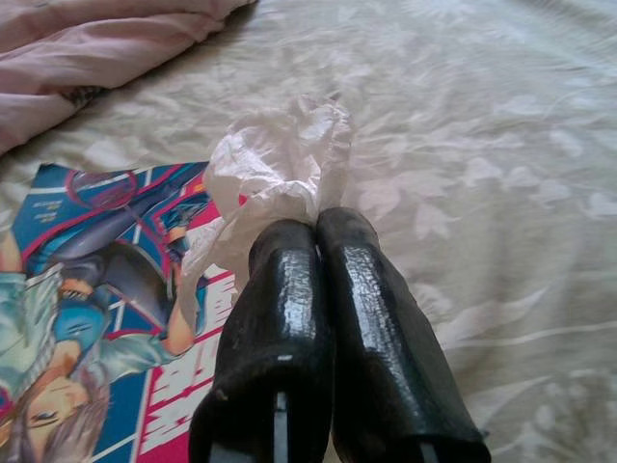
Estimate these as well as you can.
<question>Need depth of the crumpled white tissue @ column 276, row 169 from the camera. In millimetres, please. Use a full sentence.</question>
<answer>From the viewpoint of this photo, the crumpled white tissue @ column 276, row 169 is 124 millimetres away.</answer>
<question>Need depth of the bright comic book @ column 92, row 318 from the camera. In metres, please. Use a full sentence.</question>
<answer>The depth of the bright comic book @ column 92, row 318 is 0.205 metres.</answer>
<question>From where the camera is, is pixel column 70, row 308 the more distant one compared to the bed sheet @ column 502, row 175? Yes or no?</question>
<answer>No</answer>
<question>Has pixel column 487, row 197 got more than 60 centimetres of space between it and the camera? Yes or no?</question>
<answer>No</answer>
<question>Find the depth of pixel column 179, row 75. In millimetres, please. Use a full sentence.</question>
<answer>The z-distance from the camera to pixel column 179, row 75 is 414 millimetres.</answer>
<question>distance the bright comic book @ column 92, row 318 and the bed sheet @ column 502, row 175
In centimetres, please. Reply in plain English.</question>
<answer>Straight-line distance, the bright comic book @ column 92, row 318 to the bed sheet @ column 502, row 175: 28.1 centimetres.</answer>
